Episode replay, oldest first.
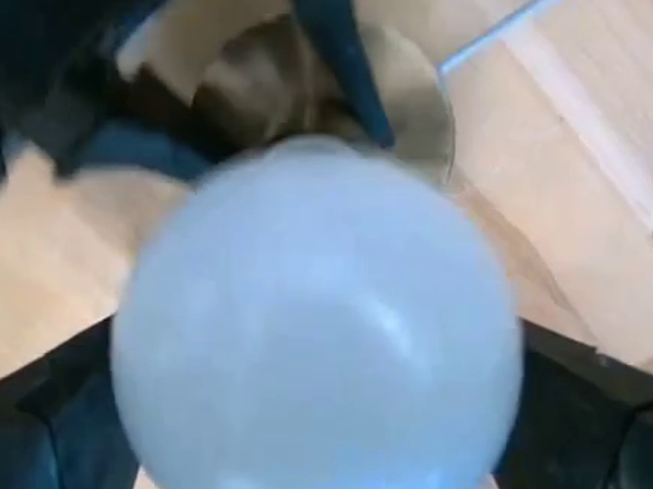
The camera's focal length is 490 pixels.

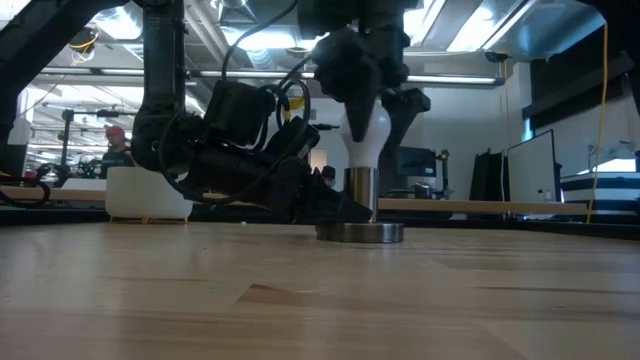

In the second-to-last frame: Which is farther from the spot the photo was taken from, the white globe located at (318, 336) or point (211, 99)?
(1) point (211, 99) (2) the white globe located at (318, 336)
(1)

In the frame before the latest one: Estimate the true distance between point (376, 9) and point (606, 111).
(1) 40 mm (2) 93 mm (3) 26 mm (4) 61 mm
(2)

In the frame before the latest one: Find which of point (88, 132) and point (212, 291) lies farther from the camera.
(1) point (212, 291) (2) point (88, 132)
(2)

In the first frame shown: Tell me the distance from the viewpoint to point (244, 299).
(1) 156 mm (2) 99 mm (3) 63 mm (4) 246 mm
(3)

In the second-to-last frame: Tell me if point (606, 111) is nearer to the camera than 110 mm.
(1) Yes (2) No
(2)

